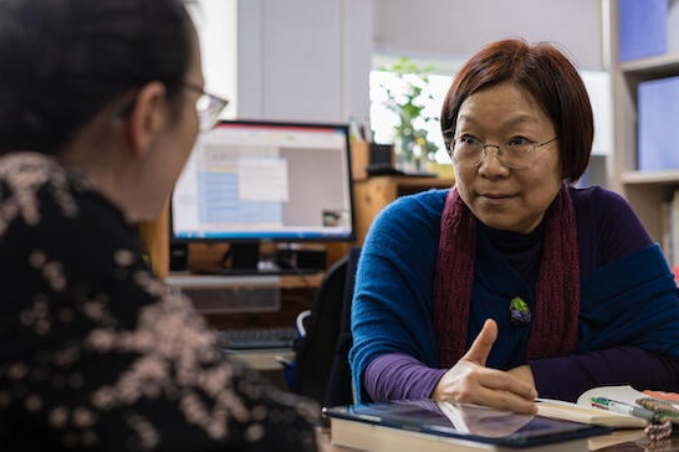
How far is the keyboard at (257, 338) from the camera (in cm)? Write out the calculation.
Edge pixels: (218, 338), (297, 336)
Physical span ~ 21.7 cm
Span in pixels = sqrt((297 - 218)**2 + (338 - 336)**2) = 79 px
Focal length ~ 1080 px
Distance from the camera = focal length * physical span / span in pixels = 1080 * 21.7 / 79 = 296.7 cm
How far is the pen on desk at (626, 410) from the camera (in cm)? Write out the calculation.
Edge pixels: (591, 399), (659, 418)
Physical span ~ 8.9 cm
Span in pixels = sqrt((659 - 591)**2 + (418 - 399)**2) = 71 px
Distance from the camera = focal length * physical span / span in pixels = 1080 * 8.9 / 71 = 135.4 cm
